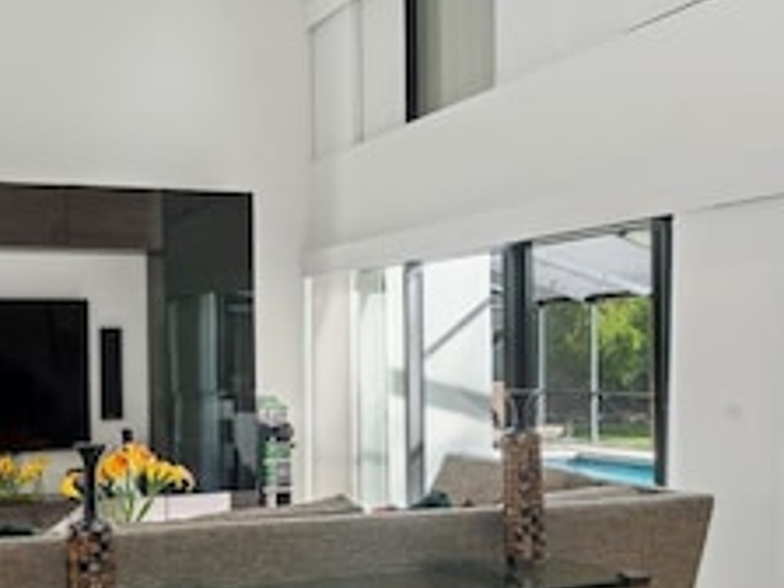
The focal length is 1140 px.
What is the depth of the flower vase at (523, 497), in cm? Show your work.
Edges: (523, 428), (523, 566)
Actual size ~ 37.1 cm
Apparent size = 566 - 428 = 138 px
Depth = focal length * actual size / apparent size = 1140 * 37.1 / 138 = 306.5 cm
